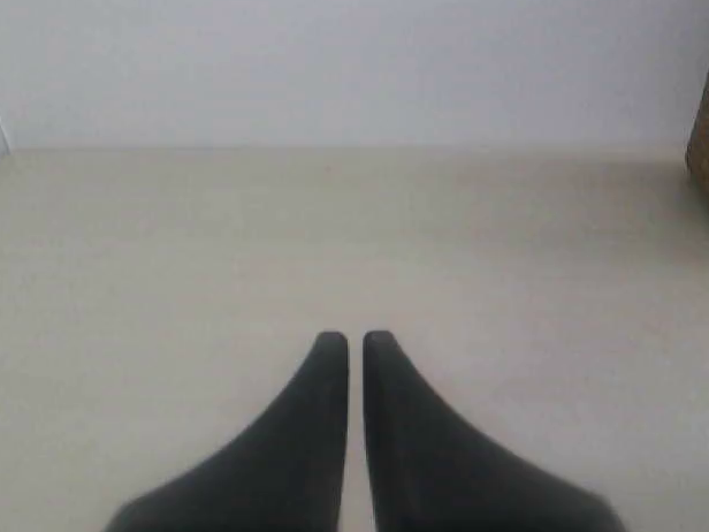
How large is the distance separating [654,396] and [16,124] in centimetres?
73.9

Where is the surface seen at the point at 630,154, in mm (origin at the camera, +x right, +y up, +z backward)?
(320, 129, -655)

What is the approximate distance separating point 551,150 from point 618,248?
7.98 inches

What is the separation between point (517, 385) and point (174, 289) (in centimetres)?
27.1

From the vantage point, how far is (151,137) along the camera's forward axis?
0.700 metres

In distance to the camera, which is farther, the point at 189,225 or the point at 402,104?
the point at 402,104

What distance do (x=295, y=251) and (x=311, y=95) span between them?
239 millimetres

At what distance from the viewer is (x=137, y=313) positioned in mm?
436

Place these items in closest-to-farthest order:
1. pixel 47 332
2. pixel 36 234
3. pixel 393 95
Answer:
pixel 47 332 → pixel 36 234 → pixel 393 95

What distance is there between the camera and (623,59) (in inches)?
23.38

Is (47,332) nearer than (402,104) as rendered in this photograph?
Yes

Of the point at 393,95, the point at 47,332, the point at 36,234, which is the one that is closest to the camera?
the point at 47,332

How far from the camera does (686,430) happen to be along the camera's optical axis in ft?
1.121

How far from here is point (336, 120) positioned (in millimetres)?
669

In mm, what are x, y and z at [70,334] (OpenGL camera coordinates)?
(-205, -49, -418)

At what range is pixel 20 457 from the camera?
0.333 metres

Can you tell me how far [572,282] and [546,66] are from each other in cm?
27.4

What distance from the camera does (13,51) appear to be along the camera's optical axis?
0.648 meters

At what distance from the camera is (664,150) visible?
2.136 ft

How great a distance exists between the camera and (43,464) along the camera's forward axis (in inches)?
12.95

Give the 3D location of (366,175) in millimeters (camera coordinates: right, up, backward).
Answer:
(13, 100, -624)

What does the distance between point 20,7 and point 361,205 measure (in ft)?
1.441

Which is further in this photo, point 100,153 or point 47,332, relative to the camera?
point 100,153
